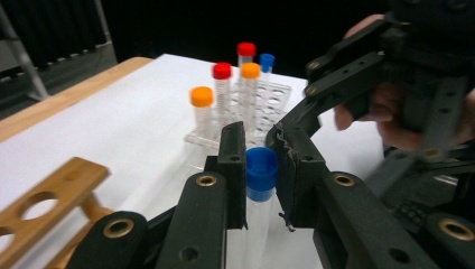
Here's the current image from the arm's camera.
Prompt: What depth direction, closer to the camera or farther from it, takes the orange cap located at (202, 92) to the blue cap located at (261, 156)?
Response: Closer

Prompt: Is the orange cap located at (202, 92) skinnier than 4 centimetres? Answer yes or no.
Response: Yes

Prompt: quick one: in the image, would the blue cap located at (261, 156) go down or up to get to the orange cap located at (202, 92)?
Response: Up

